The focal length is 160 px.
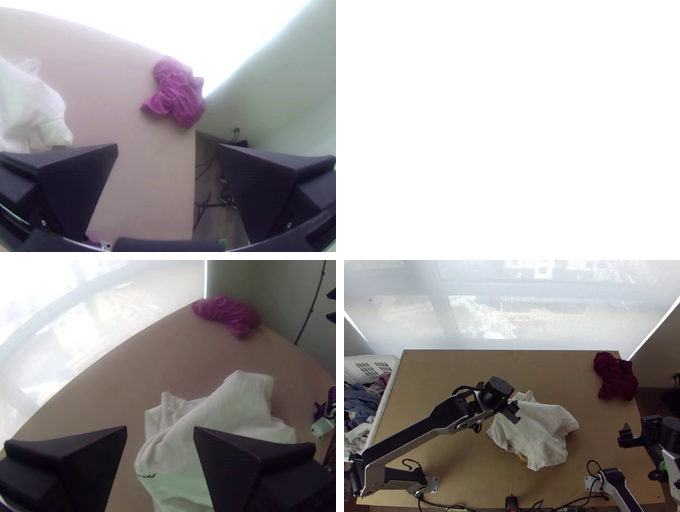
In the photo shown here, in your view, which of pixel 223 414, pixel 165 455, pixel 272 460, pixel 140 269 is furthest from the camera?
pixel 140 269

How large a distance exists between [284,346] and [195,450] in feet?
1.801

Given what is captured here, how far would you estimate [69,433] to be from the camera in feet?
1.179

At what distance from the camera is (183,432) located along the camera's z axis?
0.693 feet

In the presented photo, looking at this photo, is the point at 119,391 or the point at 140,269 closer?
the point at 119,391

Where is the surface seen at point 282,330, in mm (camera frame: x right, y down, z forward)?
(1363, -653, 1461)

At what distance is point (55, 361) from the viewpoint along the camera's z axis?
0.590m

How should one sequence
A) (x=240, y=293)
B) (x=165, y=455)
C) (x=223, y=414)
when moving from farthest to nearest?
(x=240, y=293) > (x=223, y=414) > (x=165, y=455)

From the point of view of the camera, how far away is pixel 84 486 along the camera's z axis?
0.166ft

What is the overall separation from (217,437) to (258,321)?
1.993 ft

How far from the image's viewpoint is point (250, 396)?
0.265 metres

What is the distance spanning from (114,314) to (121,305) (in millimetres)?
56

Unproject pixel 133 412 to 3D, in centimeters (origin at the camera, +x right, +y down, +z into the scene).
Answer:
(-8.5, 6.5, 38.6)

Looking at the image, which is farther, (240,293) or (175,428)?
(240,293)

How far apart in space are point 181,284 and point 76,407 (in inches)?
33.55

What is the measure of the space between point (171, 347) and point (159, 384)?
0.148 meters

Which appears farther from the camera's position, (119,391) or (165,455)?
(119,391)

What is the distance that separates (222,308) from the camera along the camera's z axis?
53.9 cm

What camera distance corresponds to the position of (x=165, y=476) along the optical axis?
0.188 meters

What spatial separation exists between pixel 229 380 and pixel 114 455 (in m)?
0.250

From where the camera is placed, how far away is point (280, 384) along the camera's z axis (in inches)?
15.55

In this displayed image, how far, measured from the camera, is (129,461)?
317mm

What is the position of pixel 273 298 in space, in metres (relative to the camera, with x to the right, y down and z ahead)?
(1.188, -0.971, 1.319)
